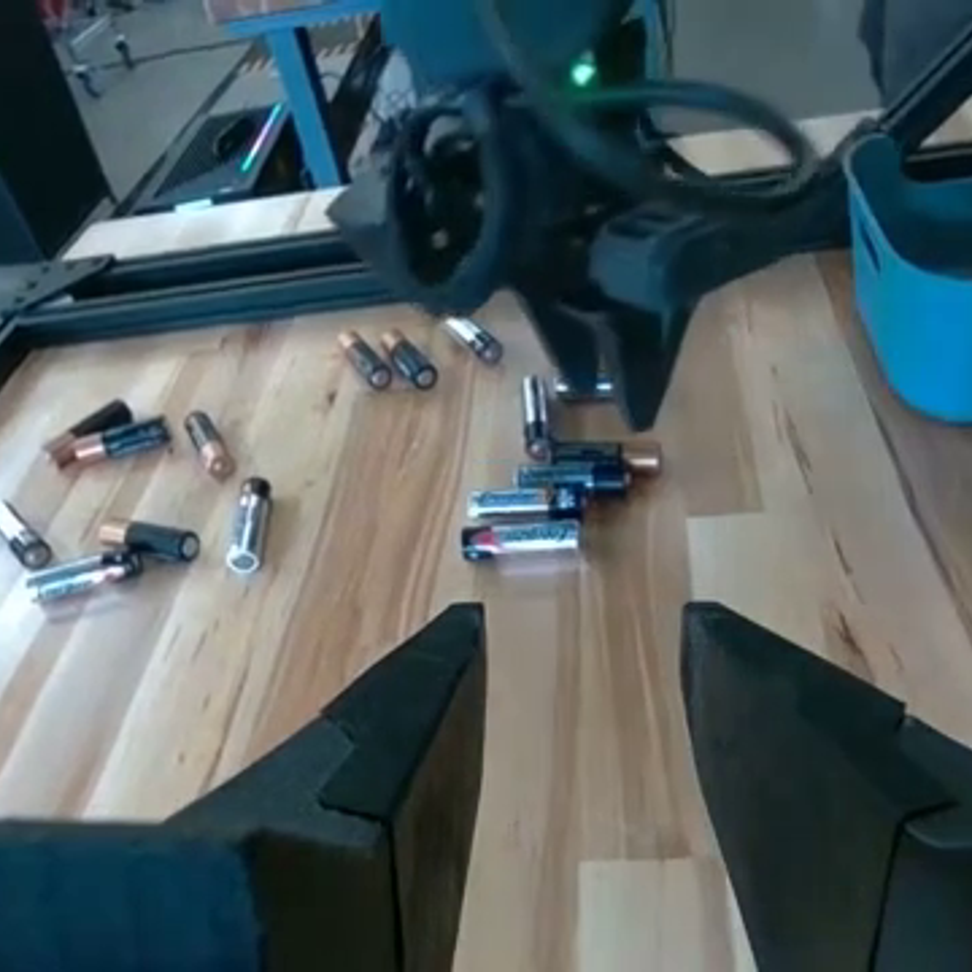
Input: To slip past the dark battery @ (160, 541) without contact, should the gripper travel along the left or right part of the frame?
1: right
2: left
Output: 1
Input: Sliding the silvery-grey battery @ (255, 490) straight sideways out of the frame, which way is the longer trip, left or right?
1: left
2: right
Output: 2
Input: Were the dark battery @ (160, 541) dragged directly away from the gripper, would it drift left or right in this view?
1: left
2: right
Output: 1
